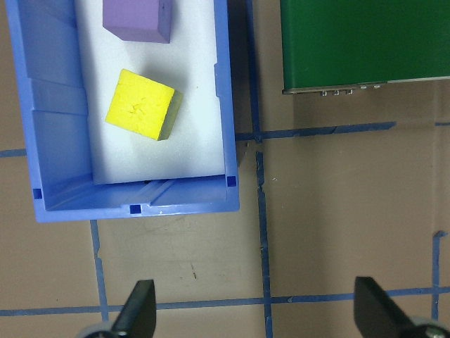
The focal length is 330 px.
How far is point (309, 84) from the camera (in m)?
0.355
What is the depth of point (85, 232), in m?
0.458
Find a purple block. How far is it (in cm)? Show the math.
Position in the image: (135, 20)
Opposite edges: (103, 21), (170, 21)
Size in the image = 170 − 103 = 67 px
Actual size ≈ 7.2 cm
Distance = focal length × actual size / size in the image = 330 × 7.2 / 67 = 35.5 cm
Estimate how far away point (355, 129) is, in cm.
43.0
